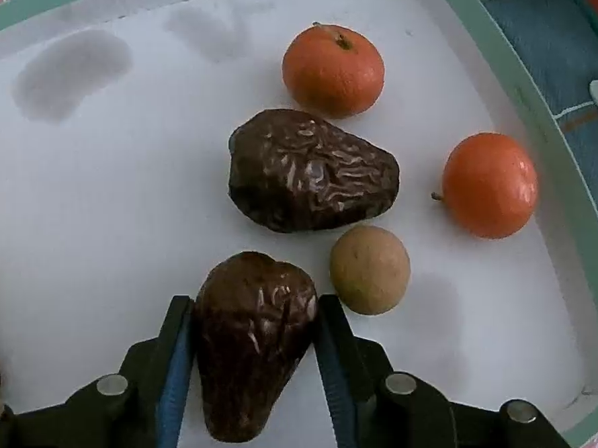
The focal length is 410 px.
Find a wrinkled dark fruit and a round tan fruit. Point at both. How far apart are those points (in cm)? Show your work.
Wrinkled dark fruit: at (254, 339), depth ≈ 9.9 cm
Round tan fruit: at (369, 270), depth ≈ 11.1 cm
Gap across the image ≈ 3.6 cm
Depth gap = 11.1 − 9.9 = 1.2 cm
Distance = √(gap across the image² + depth gap²) = √(3.6² + 1.2²) = 3.8 cm
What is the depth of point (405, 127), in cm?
15.1
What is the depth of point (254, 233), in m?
0.138
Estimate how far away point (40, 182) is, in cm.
14.7
